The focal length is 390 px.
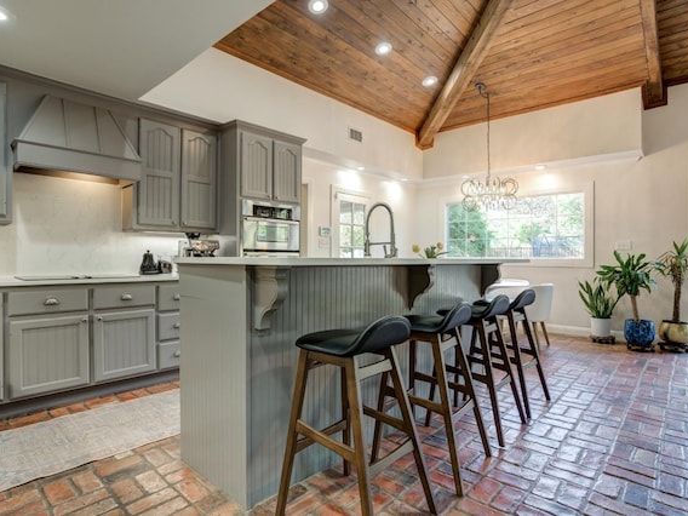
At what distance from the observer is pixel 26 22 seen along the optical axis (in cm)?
231

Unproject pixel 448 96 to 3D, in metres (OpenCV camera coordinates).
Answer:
(1.51, -2.34, 5.63)

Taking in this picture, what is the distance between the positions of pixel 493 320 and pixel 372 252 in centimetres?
399

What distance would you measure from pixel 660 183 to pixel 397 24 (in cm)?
397

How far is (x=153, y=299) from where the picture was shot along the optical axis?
11.0ft

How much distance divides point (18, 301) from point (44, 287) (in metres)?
0.17

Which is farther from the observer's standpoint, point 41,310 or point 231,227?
point 231,227

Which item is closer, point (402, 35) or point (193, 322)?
point (193, 322)

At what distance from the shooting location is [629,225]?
208 inches

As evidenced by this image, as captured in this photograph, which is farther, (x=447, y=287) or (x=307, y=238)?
(x=307, y=238)

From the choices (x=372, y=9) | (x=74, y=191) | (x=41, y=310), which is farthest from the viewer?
(x=372, y=9)

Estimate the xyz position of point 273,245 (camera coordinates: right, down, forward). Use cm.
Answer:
(-77, -14, 422)

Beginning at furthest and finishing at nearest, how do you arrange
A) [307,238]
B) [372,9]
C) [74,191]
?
[307,238] > [372,9] > [74,191]

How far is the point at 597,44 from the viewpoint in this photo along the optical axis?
4.68 meters

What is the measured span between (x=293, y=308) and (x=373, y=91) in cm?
443

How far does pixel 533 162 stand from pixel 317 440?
5.58 m

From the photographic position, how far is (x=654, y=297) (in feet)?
16.8

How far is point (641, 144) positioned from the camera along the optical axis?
4997 millimetres

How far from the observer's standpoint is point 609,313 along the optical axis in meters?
5.16

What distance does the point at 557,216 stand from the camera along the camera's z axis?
586 cm

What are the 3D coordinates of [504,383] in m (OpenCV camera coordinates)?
(1.03, 0.80, 2.49)

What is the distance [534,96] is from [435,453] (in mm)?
5350

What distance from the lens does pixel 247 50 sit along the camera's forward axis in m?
4.23
